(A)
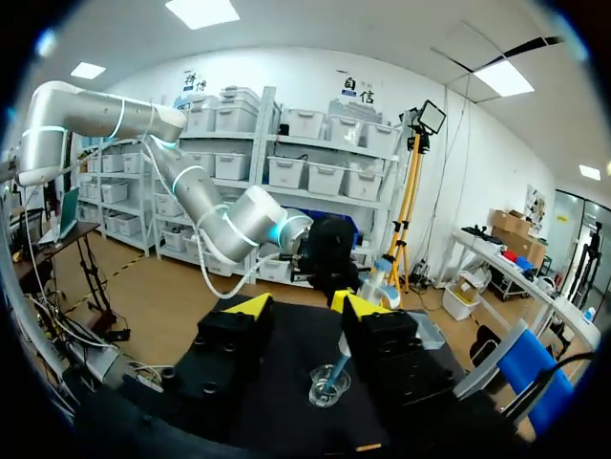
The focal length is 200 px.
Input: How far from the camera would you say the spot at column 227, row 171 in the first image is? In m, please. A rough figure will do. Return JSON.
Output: {"estimate_m": 1.6}
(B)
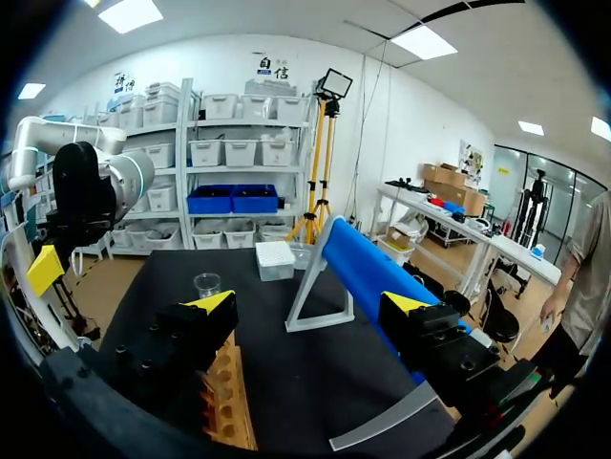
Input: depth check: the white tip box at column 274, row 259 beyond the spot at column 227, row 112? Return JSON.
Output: {"estimate": false}
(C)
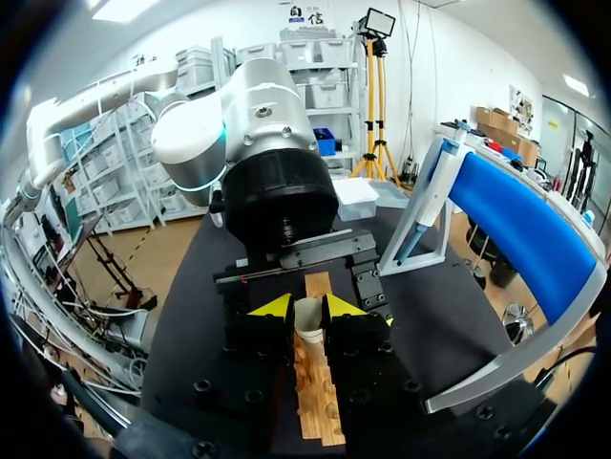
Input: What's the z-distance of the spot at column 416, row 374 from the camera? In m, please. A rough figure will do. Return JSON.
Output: {"estimate_m": 0.2}
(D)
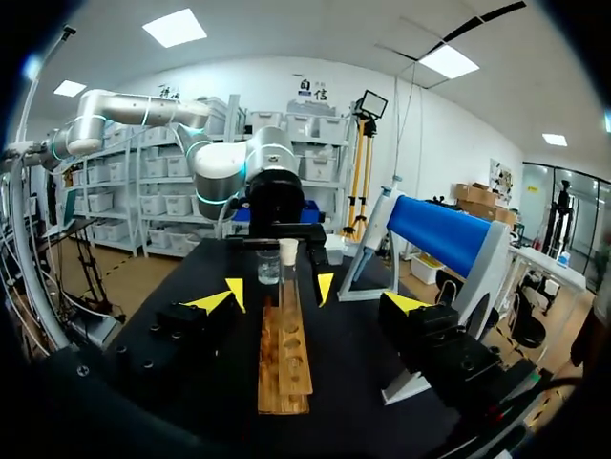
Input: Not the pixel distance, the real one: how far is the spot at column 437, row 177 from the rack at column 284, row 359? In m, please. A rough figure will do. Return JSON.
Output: {"estimate_m": 3.3}
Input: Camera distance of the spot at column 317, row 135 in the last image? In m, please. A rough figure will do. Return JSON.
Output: {"estimate_m": 1.9}
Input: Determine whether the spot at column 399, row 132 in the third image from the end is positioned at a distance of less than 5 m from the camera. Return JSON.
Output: {"estimate": true}
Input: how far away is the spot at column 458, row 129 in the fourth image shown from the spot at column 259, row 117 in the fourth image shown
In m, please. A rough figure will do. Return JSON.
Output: {"estimate_m": 3.2}
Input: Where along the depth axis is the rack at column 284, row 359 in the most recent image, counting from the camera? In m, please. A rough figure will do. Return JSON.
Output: {"estimate_m": 0.2}
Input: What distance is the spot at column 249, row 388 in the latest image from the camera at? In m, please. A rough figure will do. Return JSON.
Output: {"estimate_m": 0.2}
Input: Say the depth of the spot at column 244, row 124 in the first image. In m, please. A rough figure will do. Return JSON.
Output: {"estimate_m": 1.6}
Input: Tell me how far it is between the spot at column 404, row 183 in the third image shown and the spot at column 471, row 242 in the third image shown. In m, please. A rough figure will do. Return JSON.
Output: {"estimate_m": 1.6}
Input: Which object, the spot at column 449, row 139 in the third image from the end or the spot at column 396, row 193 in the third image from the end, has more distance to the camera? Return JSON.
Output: {"estimate": "spot at column 449, row 139 in the third image from the end"}
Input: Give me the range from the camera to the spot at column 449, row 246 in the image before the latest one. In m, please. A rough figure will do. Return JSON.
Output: {"estimate_m": 0.4}
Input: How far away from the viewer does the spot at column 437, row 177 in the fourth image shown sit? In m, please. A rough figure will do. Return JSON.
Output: {"estimate_m": 2.6}
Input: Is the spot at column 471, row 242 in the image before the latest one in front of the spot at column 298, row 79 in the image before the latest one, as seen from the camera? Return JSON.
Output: {"estimate": true}
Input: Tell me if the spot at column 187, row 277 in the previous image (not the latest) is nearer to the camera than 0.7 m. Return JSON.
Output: {"estimate": true}
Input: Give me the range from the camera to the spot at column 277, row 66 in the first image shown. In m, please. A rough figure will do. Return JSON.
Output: {"estimate_m": 1.8}
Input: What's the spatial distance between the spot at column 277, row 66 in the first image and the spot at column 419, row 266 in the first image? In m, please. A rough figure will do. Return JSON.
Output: {"estimate_m": 3.0}
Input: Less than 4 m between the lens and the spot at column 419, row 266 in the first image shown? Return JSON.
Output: {"estimate": true}
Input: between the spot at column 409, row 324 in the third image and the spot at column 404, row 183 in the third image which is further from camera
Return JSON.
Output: {"estimate": "spot at column 404, row 183 in the third image"}
